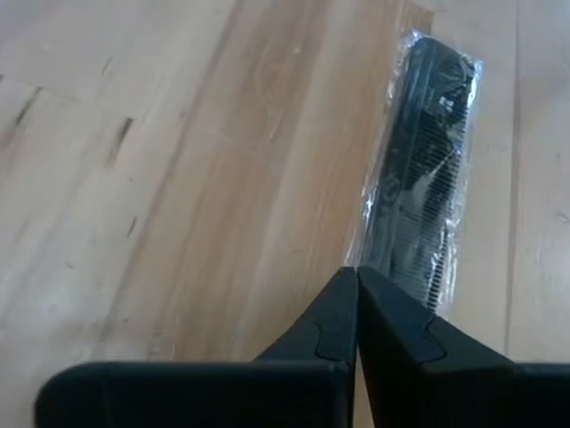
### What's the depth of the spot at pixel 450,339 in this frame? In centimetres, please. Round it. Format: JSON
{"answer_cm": 6}

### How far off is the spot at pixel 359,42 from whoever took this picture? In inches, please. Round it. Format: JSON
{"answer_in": 6}

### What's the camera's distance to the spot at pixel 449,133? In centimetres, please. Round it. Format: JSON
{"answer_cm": 15}

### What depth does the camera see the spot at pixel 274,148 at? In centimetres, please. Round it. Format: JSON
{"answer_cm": 13}

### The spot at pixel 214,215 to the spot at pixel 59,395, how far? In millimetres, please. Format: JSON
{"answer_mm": 84}

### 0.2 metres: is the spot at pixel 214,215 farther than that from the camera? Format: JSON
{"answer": false}

